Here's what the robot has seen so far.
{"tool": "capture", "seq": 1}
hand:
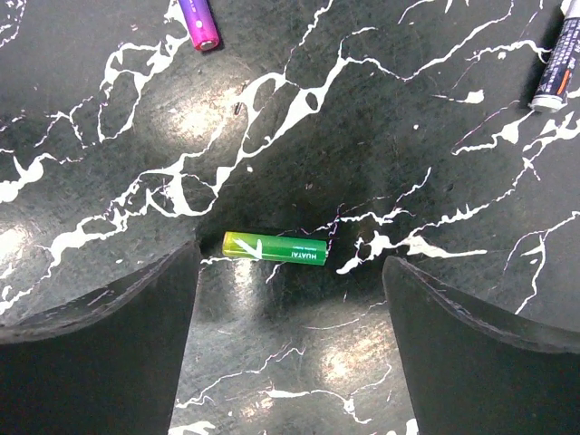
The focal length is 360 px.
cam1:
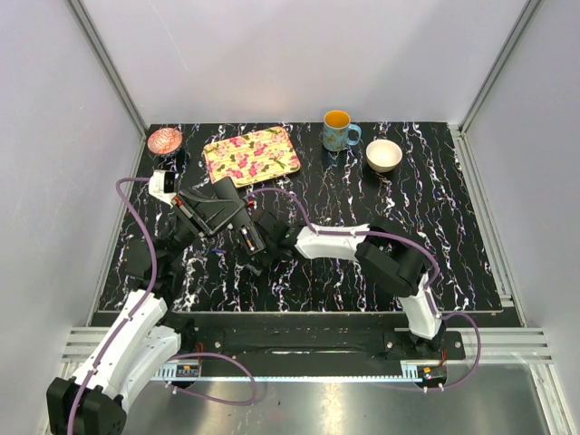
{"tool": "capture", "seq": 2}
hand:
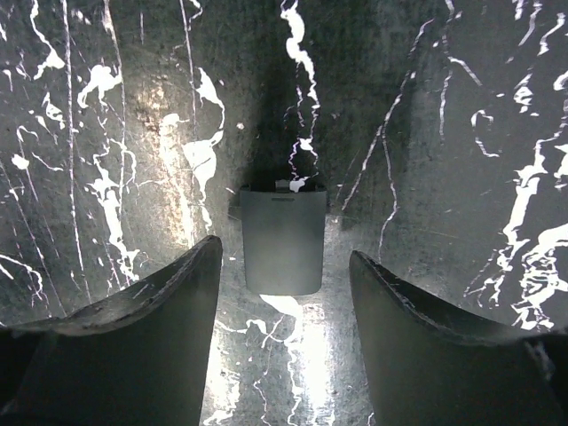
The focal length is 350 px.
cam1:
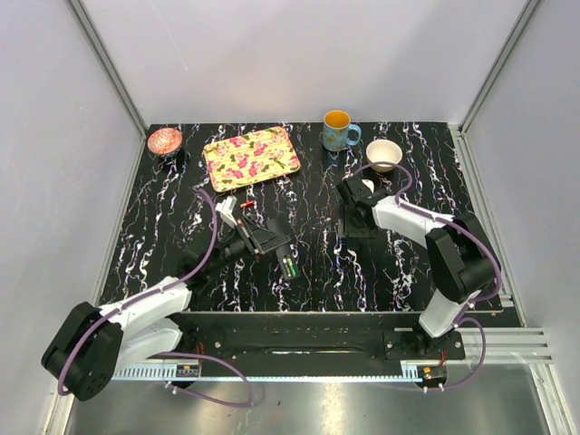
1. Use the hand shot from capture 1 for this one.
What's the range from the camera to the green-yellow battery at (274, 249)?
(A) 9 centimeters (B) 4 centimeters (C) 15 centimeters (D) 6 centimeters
C
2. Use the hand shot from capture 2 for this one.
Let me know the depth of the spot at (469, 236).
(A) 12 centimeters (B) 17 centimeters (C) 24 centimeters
B
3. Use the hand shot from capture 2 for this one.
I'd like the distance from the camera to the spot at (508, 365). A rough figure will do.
5 centimeters
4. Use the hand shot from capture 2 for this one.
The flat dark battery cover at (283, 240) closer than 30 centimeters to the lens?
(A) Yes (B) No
A
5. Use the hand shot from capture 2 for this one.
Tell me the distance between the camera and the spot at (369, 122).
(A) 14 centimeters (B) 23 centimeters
A
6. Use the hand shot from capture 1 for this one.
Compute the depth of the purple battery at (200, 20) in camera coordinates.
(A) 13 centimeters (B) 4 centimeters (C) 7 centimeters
A
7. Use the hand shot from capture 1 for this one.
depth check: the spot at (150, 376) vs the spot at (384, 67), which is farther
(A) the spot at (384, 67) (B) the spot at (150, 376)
A
